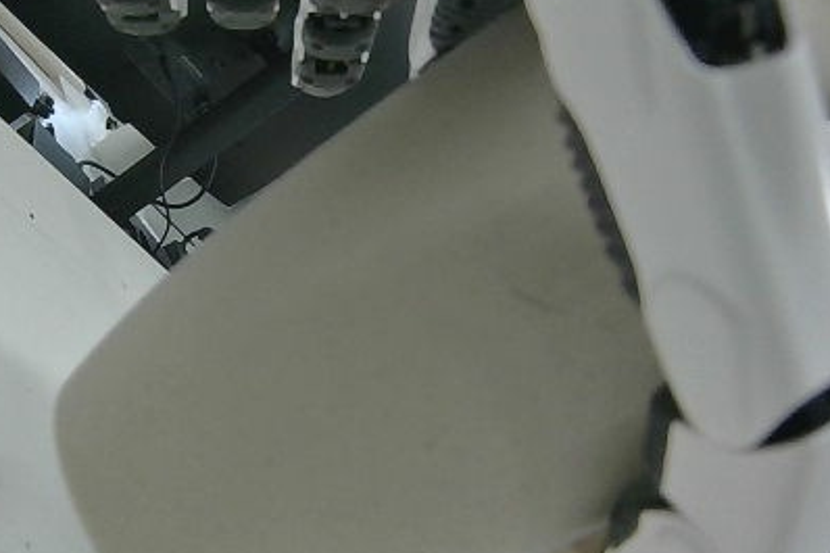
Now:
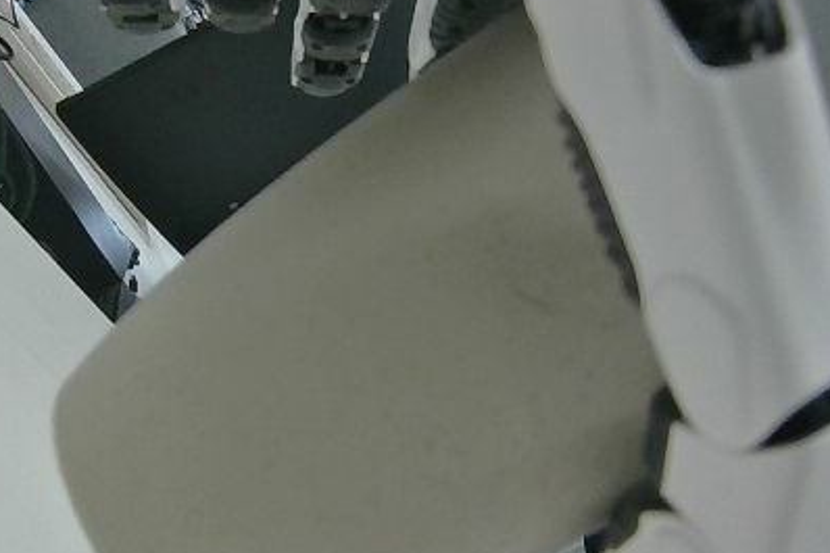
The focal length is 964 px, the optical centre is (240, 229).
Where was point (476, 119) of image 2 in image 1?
moved
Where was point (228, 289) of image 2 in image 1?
moved
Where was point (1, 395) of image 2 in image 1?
out of view
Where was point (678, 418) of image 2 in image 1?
on the gripper
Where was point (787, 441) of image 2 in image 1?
on the gripper
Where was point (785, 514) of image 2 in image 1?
on the gripper
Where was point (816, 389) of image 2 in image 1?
on the gripper
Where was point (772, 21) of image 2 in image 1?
on the gripper
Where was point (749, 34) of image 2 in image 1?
on the gripper
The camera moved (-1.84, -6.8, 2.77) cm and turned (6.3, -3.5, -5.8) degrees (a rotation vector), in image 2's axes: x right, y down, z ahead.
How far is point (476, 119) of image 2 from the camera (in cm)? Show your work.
In image 1: it moved, so can't triangulate
Depth by eye ≈ 10.9 cm
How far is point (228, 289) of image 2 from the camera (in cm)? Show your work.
In image 1: it moved, so can't triangulate
Depth by eye ≈ 12.1 cm
